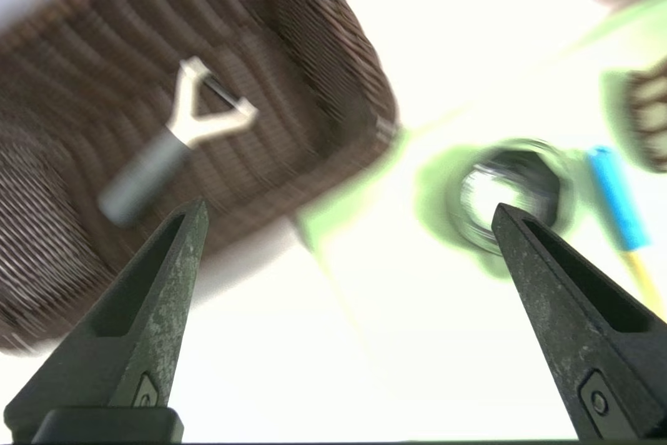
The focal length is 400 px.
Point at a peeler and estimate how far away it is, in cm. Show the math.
Pixel: (133, 189)
Edge pixels: (109, 219), (223, 86)
Size in pixels = √((223 - 109)² + (219 - 86)²) = 175 px
Actual size ≈ 14.4 cm
Distance = focal length × actual size / size in pixels = 400 × 14.4 / 175 = 32.9 cm
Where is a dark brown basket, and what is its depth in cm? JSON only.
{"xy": [42, 113], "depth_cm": 32.9}
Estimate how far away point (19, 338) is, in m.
0.249
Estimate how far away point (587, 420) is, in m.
0.080
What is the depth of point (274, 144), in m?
0.325
